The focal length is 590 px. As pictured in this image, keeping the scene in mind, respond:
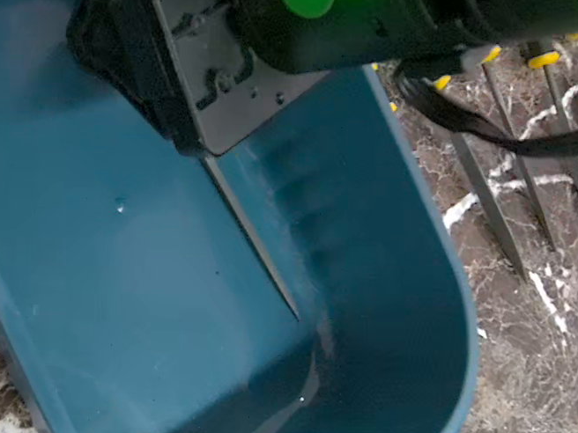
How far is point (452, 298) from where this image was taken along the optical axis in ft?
0.810

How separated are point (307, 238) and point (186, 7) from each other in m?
0.143

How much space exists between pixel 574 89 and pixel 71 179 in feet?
1.201

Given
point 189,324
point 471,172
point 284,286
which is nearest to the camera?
point 189,324

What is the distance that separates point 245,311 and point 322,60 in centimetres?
12.6

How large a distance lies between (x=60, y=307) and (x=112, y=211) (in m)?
0.043

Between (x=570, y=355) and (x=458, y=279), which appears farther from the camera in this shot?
(x=570, y=355)

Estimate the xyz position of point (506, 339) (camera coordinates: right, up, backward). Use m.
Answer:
(0.110, -0.065, -0.368)

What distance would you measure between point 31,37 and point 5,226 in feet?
0.243

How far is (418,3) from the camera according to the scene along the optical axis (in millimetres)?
133

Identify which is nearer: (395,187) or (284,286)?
(395,187)

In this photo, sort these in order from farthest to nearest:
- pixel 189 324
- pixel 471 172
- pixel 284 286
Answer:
pixel 471 172
pixel 284 286
pixel 189 324

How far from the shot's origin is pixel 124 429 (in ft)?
0.686

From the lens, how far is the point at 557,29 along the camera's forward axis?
5.01 inches

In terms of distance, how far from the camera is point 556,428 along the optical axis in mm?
374

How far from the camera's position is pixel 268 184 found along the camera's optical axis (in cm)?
28.0

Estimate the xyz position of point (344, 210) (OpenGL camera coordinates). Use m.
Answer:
(0.019, 0.001, -0.268)

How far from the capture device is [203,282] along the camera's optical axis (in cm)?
24.9

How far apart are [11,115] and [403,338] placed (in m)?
0.177

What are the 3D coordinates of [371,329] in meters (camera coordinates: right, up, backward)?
(0.032, -0.046, -0.270)

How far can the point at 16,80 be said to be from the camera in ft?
0.708

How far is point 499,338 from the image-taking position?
364 millimetres
